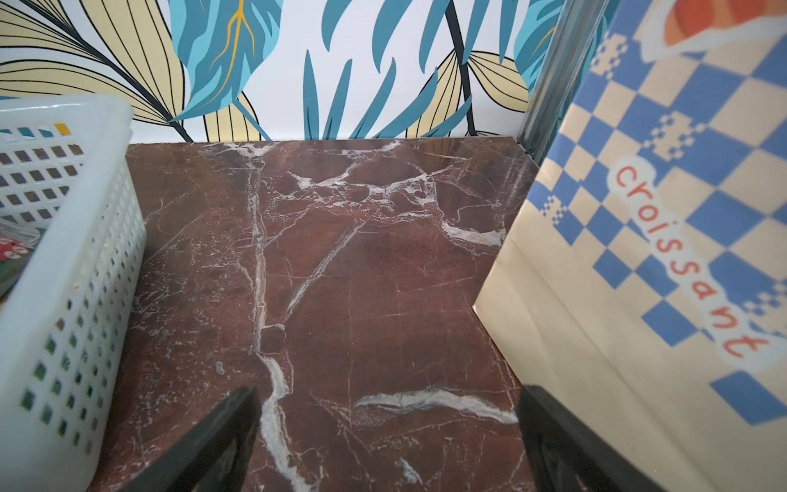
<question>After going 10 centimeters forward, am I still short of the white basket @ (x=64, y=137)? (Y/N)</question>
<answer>Y</answer>
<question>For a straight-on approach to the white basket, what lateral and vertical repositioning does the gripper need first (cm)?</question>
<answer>left 24.5, then up 6.1</answer>
